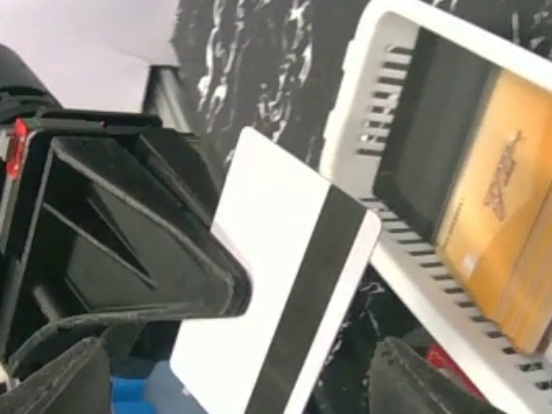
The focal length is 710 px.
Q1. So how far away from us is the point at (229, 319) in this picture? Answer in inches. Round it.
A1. Estimated at 8 in.

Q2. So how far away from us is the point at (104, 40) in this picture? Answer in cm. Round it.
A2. The depth is 73 cm.

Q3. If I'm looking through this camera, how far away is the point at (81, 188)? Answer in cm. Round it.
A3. Around 23 cm.

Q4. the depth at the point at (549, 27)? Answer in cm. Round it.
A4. I'd estimate 29 cm.

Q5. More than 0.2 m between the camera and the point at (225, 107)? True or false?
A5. true

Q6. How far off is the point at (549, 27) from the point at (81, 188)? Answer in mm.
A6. About 190 mm, straight-line.

